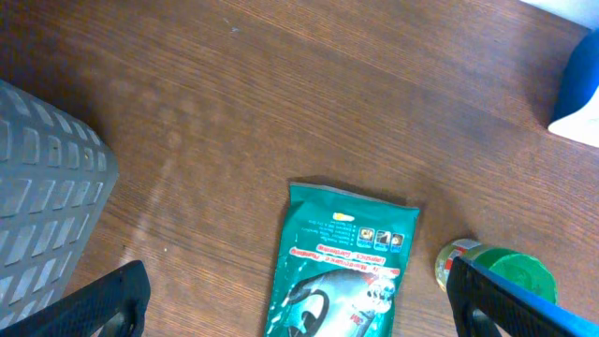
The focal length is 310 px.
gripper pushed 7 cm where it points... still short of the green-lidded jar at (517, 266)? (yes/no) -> yes
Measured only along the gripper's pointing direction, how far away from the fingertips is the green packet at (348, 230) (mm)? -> approximately 181 mm
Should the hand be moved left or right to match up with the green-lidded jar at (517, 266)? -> right
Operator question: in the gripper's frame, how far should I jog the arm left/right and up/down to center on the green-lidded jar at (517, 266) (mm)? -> right by 185 mm, down by 115 mm
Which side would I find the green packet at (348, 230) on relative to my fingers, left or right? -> right
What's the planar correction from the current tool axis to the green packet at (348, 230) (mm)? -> right by 50 mm, down by 122 mm
